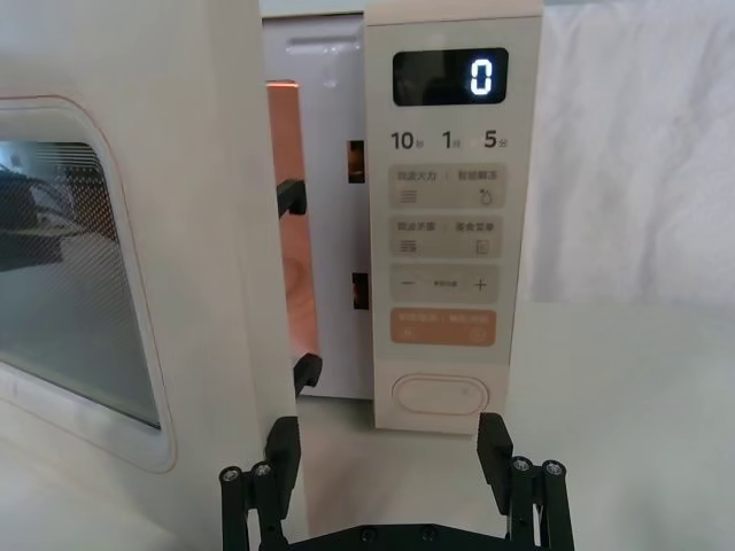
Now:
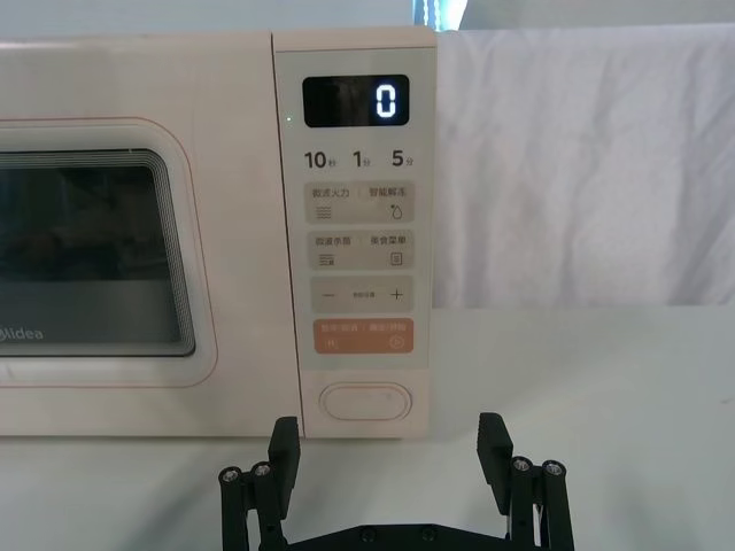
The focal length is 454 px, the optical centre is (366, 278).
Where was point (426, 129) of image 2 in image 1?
[524, 107]
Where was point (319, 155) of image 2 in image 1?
[407, 136]
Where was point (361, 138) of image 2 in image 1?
[452, 117]
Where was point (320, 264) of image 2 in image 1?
[402, 250]
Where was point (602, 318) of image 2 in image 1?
[690, 319]
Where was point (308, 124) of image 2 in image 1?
[396, 103]
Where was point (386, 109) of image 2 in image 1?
[481, 86]
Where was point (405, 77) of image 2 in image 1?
[505, 50]
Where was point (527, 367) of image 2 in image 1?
[607, 368]
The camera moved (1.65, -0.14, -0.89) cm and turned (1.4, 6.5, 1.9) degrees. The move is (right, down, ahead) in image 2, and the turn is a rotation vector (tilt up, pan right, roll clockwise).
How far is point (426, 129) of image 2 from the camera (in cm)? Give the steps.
Match in image 1: (524, 107)
Lens distortion: small
Corrected for the turn = (524, 107) rotated by (-1.4, -6.5, -1.9) degrees = (462, 121)
Shift in x = 462 - 426 = 36 px
Pixels from centre = 462 - 366 = 96 px
Depth = (focal length * move right - pixels from centre * move ahead) / shift = (454 * 1.65 - 96 * (-0.89)) / 36 = (749.1 - (-85.44)) / 36 = 834.54 / 36 = 23.2 cm
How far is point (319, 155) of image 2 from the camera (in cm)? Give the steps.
Match in image 1: (407, 136)
Lens distortion: small
Corrected for the turn = (407, 136) rotated by (-1.4, -6.5, -1.9) degrees = (351, 148)
Shift in x = 351 - 319 = 32 px
Pixels from centre = 351 - 366 = -15 px
Depth = (focal length * move right - pixels from centre * move ahead) / shift = (454 * 1.65 - (-15) * (-0.89)) / 32 = (749.1 - 13.35) / 32 = 735.75 / 32 = 23.0 cm
